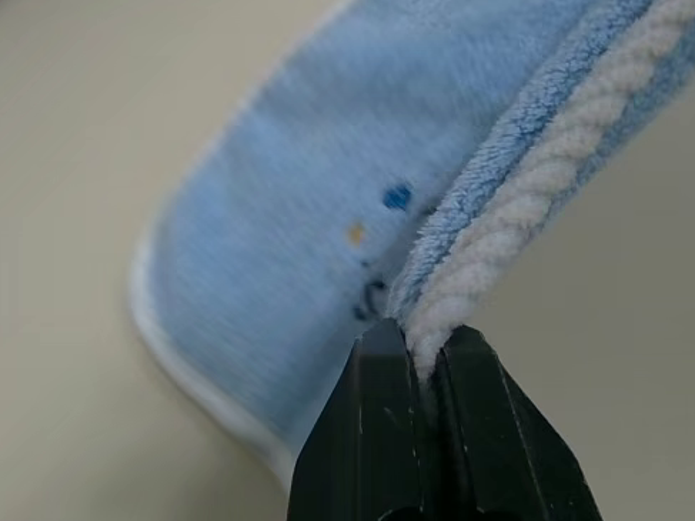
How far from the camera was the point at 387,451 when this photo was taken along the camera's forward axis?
6.3 cm

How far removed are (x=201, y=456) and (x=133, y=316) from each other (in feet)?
0.201

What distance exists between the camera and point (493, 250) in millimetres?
83

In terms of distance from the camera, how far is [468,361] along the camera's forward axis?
0.074 metres

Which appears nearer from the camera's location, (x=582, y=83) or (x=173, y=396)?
(x=582, y=83)

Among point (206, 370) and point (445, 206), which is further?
point (206, 370)

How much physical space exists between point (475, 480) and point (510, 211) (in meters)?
0.041

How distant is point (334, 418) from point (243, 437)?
0.108m

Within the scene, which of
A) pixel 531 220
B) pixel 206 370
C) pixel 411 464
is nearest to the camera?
pixel 411 464

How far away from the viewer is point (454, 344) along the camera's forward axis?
77 millimetres

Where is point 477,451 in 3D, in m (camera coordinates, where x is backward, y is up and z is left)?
(-0.063, -0.022, -0.015)

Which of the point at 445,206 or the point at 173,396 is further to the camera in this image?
the point at 173,396

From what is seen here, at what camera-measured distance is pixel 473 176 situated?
0.312 ft

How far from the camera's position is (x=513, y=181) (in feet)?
0.285

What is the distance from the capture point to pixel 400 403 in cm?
6.9

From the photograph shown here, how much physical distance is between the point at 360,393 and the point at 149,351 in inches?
5.68

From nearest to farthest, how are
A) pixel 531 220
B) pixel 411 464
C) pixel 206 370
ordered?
pixel 411 464
pixel 531 220
pixel 206 370

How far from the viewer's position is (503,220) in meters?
0.084

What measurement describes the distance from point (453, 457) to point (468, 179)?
49 mm

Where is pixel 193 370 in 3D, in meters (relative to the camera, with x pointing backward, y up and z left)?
(-0.178, -0.035, 0.049)

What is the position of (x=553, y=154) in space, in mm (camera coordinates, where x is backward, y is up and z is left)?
(-86, 16, -31)

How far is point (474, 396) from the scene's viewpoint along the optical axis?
7.0cm
